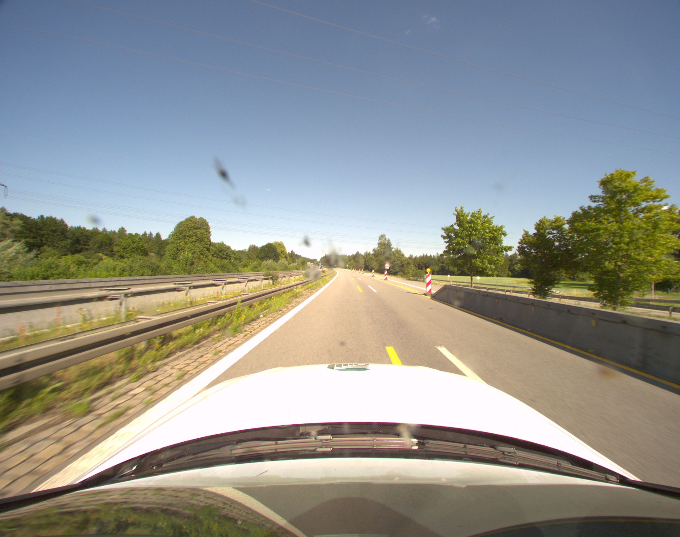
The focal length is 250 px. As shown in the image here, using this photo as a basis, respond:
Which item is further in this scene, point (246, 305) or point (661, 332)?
point (246, 305)

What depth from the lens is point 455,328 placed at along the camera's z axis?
6135 millimetres

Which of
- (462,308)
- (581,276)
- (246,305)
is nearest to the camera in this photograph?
(246,305)

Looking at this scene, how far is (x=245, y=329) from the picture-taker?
618cm

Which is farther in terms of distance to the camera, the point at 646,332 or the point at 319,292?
the point at 319,292

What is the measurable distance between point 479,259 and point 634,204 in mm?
13201

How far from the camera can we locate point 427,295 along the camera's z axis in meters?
13.4

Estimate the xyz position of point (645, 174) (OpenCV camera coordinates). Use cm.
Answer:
(1356, -410, 1147)

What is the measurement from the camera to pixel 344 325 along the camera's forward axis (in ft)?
21.7

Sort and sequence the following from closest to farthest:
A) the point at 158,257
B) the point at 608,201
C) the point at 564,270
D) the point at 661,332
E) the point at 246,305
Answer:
the point at 661,332 < the point at 246,305 < the point at 608,201 < the point at 564,270 < the point at 158,257

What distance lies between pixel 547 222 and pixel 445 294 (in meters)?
10.4

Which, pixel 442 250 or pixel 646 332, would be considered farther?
pixel 442 250

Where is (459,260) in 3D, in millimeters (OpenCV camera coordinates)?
(11120, -613, 24616)

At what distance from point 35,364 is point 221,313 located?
372cm

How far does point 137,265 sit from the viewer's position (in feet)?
71.7

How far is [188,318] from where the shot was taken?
4786mm

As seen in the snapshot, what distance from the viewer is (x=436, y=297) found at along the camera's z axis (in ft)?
40.2

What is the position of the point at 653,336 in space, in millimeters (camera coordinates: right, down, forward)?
(4346, 965, 3580)

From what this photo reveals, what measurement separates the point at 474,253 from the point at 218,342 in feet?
78.1

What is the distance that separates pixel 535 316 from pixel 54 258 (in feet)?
80.6

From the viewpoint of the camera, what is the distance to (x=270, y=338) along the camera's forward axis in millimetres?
5513

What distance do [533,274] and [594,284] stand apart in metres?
3.73

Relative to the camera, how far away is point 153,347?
4.13m
